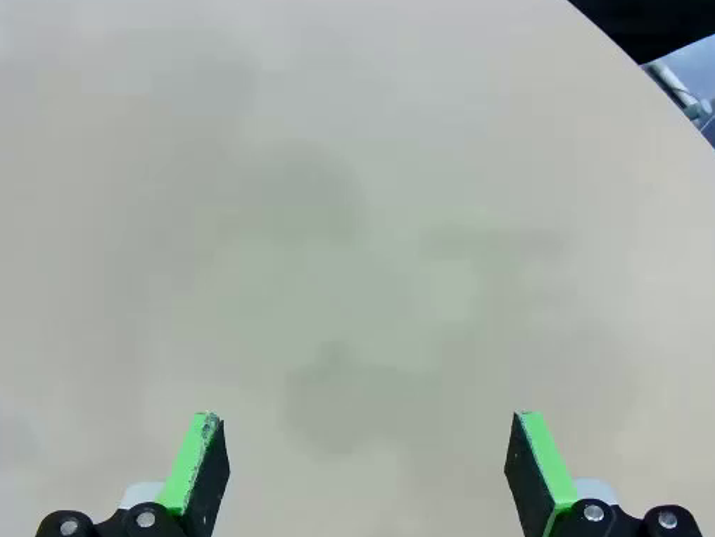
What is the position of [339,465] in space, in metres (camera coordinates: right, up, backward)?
(-0.009, -0.102, -0.251)

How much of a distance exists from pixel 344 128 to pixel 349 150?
1.3 centimetres

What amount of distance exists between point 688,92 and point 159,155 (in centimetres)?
194.0

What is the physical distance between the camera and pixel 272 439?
0.812 ft

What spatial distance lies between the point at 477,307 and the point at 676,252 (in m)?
0.16

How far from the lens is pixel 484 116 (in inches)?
11.61

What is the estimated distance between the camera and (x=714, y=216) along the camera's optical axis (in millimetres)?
323

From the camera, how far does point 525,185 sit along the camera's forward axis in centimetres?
29.3

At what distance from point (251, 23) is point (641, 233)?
282 mm

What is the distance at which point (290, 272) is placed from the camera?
0.26 m

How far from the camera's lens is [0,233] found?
23.6 cm

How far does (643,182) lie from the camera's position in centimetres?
31.2

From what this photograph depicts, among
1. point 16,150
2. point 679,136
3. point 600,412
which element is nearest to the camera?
point 16,150

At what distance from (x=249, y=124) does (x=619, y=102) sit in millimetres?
255

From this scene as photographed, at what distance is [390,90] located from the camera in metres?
0.29

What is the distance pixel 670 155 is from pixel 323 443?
0.31 metres

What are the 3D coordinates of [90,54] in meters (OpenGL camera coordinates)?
(-0.159, 0.129, -0.258)

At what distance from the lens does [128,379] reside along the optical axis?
9.42 inches

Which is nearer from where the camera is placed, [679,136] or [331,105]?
[331,105]

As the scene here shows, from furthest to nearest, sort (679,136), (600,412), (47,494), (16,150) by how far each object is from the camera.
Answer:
(679,136), (600,412), (16,150), (47,494)

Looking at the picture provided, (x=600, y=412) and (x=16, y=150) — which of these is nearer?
(x=16, y=150)

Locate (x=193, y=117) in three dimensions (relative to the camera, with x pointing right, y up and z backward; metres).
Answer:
(-0.090, 0.083, -0.264)

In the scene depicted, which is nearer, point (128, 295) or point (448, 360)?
point (128, 295)
